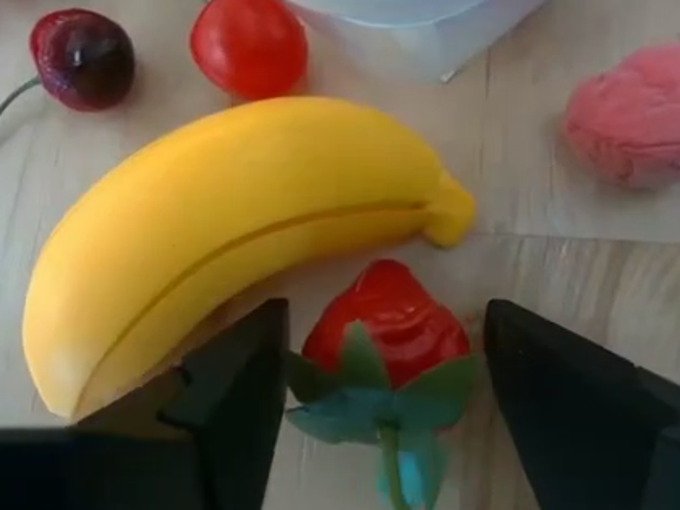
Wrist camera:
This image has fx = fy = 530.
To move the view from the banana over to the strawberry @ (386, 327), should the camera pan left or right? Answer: right
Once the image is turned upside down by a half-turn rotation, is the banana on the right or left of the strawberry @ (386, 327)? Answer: right
